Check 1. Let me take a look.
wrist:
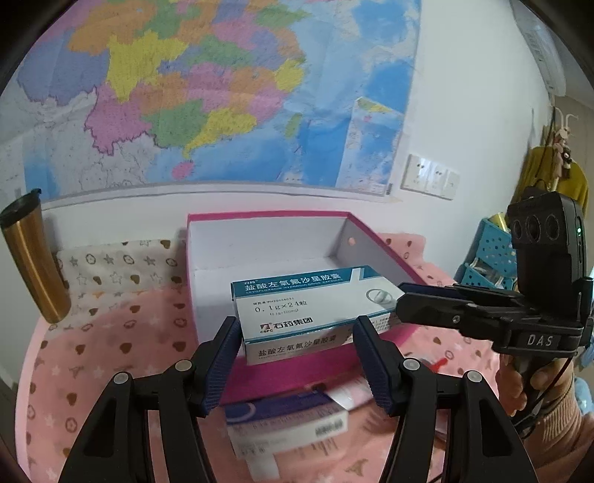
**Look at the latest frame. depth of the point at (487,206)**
26.8 inches

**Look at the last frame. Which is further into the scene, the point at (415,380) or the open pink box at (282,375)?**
The open pink box at (282,375)

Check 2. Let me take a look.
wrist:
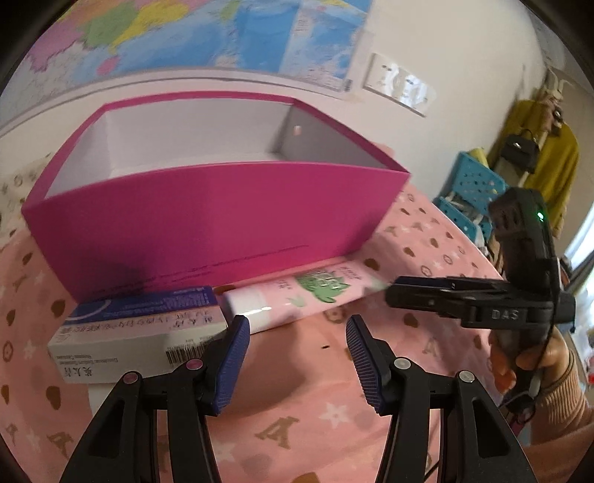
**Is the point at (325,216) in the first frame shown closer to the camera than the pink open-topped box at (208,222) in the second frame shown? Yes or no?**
No

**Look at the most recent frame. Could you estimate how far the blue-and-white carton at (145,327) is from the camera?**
3.4 inches

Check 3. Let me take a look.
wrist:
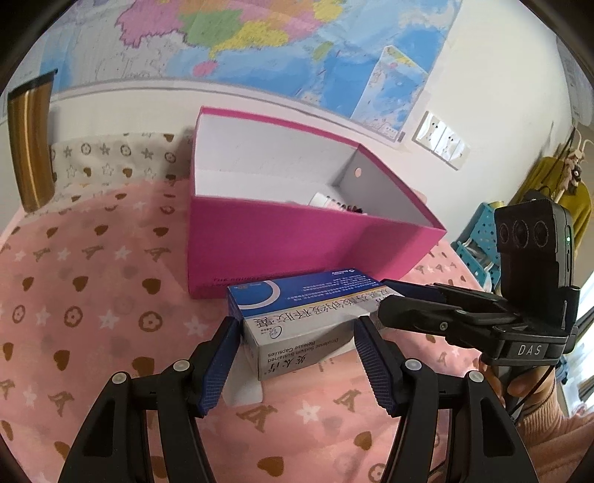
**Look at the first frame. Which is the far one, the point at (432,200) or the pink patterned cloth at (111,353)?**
The point at (432,200)

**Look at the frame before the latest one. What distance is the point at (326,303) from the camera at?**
6.5 inches

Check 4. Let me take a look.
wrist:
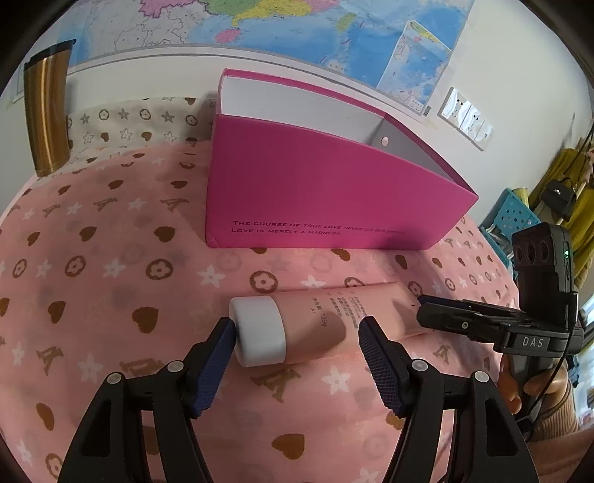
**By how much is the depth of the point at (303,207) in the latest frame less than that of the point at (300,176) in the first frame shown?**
8.6 inches

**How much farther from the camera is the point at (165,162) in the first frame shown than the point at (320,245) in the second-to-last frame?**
3.9 inches

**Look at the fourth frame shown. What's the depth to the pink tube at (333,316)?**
5.2 inches

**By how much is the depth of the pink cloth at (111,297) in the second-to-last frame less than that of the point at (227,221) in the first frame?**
7.4 inches

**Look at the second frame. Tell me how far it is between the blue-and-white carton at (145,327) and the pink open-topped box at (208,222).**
2.7 inches

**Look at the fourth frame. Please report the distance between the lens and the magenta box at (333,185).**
6.0 inches

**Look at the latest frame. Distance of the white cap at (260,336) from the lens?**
4.3 inches

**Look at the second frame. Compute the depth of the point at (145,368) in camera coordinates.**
3.2 inches

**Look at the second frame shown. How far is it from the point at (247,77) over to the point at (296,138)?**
5.2 inches

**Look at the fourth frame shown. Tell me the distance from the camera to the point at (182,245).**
6.5 inches

